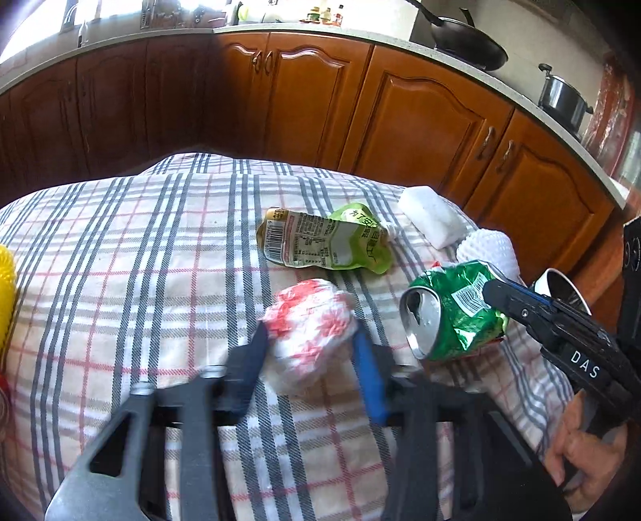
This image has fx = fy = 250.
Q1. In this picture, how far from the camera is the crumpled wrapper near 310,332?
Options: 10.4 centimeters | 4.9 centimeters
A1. 10.4 centimeters

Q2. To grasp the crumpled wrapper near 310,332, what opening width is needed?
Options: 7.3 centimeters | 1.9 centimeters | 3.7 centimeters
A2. 3.7 centimeters

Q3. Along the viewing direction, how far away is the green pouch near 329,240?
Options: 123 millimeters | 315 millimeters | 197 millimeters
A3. 197 millimeters

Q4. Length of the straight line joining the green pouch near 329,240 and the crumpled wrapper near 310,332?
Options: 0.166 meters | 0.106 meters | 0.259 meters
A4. 0.106 meters

